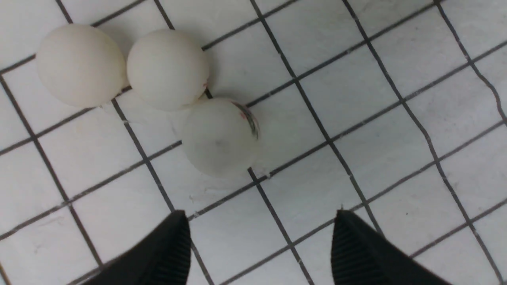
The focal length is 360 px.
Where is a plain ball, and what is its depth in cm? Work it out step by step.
Pixel: (81, 68)
Endpoints: (52, 94), (109, 37)
Apparent span = √((109 - 52)² + (94 - 37)²) = 81 px
Actual span ≈ 4.1 cm
Distance from the camera = focal length × actual span / apparent span = 360 × 4.1 / 81 = 18.2 cm
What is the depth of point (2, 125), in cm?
20.1
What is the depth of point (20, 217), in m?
0.199
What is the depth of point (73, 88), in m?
0.182
